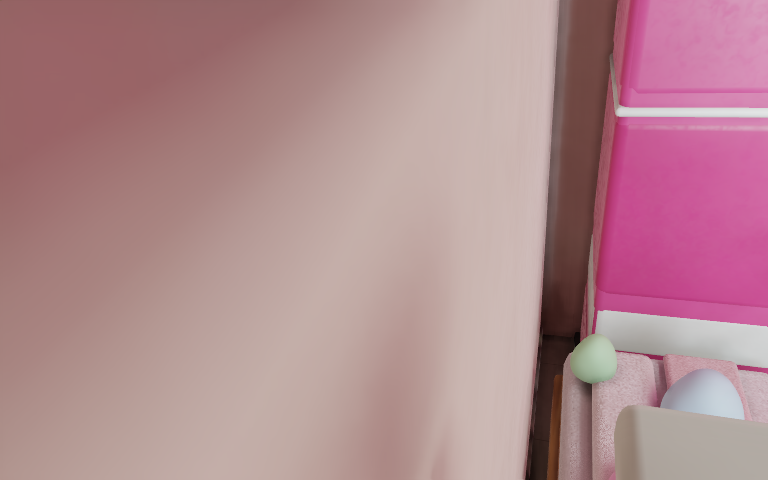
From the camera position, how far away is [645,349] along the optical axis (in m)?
2.12

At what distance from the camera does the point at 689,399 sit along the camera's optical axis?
161.8 centimetres

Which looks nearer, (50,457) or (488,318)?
(50,457)

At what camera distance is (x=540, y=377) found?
2706mm

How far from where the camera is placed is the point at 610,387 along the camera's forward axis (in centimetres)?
184.5

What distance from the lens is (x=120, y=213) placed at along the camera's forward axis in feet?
0.25

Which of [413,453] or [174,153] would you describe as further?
[413,453]

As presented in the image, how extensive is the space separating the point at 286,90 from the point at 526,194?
87.7 centimetres

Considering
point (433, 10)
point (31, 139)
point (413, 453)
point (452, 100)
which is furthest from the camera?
point (452, 100)

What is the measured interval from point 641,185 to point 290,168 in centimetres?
184.8

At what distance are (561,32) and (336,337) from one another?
7.253 feet

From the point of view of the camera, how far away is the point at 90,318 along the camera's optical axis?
0.07 meters

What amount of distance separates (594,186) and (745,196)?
0.74m

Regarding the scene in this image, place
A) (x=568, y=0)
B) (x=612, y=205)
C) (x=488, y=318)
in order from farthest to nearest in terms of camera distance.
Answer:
(x=568, y=0) > (x=612, y=205) > (x=488, y=318)

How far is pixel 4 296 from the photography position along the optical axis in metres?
0.06

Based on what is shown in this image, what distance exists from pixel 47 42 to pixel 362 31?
0.11 m

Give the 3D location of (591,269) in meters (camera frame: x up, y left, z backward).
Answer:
(-0.122, -0.860, -2.341)

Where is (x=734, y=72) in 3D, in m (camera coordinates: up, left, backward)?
(0.451, -0.944, -1.520)

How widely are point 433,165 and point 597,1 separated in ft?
6.80

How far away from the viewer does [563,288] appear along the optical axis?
274.0cm

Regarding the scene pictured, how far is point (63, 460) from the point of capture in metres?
0.07

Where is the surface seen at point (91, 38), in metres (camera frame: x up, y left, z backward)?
(0.025, 0.036, -0.069)

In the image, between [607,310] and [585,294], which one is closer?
[607,310]
